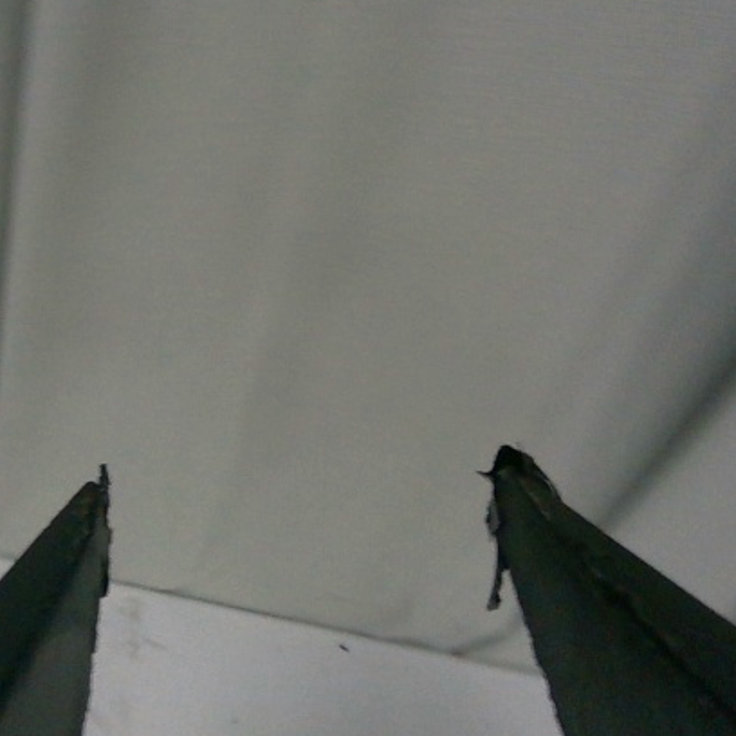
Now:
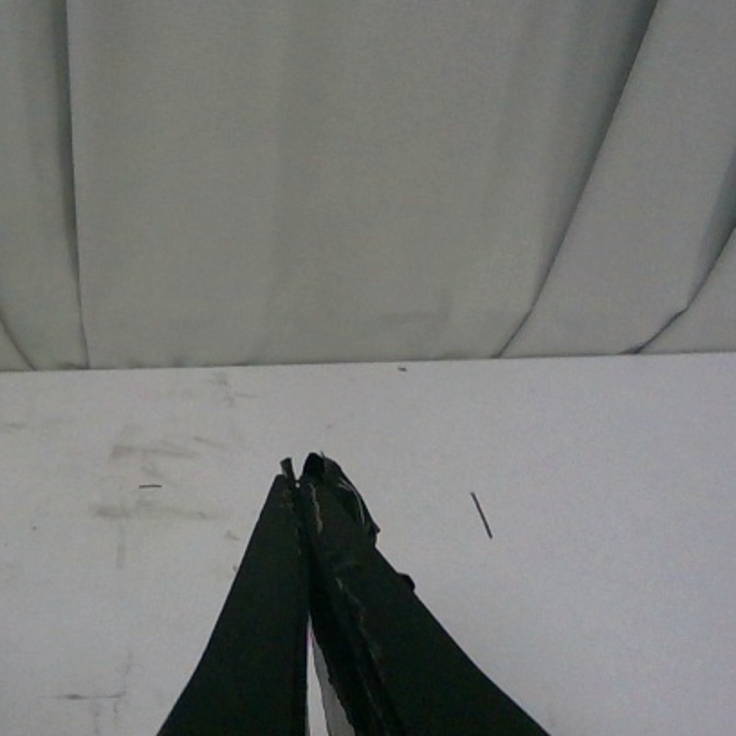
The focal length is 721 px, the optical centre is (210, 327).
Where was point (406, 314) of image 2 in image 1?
[359, 601]
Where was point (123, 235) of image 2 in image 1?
[44, 457]
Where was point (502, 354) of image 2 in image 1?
[462, 654]
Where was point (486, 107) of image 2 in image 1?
[496, 438]
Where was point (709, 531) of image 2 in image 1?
out of view
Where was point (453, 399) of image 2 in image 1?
[390, 712]
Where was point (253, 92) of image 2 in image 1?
[219, 362]
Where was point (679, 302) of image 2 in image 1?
hidden
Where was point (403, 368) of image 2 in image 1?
[344, 646]
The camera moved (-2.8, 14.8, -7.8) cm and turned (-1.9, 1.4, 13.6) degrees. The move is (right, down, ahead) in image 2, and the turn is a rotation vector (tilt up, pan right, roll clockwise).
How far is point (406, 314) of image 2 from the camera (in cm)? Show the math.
In image 1: (359, 601)
Lens distortion: small
Corrected for the turn = (359, 601) rotated by (1.9, -1.4, -13.6) degrees = (396, 533)
Shift in y = 533 - 314 = 219 px
Pixels from centre = 533 - 327 = 206 px
Depth = (focal length * move down - pixels from centre * move ahead) / shift = (721 * 14.8 - 206 * (-7.8)) / 219 = (10670.8 - (-1606.8)) / 219 = 12277.6 / 219 = 56.1 cm
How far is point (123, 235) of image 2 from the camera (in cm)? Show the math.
In image 1: (44, 457)
Lens distortion: small
Corrected for the turn = (44, 457) rotated by (1.9, -1.4, -13.6) degrees = (59, 471)
Shift in y = 471 - 235 = 236 px
Pixels from centre = 471 - 327 = 144 px
Depth = (focal length * move down - pixels from centre * move ahead) / shift = (721 * 14.8 - 144 * (-7.8)) / 236 = (10670.8 - (-1123.2)) / 236 = 11794 / 236 = 50.0 cm
